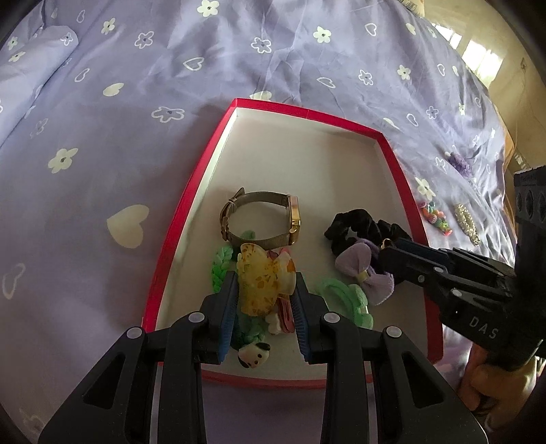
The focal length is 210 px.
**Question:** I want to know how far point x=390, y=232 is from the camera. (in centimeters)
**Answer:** 16.0 centimeters.

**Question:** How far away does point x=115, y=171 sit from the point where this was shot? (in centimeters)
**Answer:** 16.0 centimeters.

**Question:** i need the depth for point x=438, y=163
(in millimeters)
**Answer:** 300 millimeters.

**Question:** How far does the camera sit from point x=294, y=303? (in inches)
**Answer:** 3.8 inches.

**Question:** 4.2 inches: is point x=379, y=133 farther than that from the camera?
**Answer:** Yes.

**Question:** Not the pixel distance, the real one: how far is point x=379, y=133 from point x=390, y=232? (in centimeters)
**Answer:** 16.8 centimeters.

